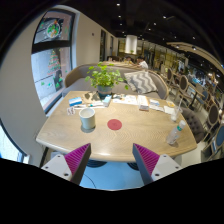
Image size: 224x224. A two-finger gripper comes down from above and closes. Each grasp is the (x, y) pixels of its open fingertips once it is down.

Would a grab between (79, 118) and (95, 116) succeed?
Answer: Yes

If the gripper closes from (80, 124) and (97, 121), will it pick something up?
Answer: No

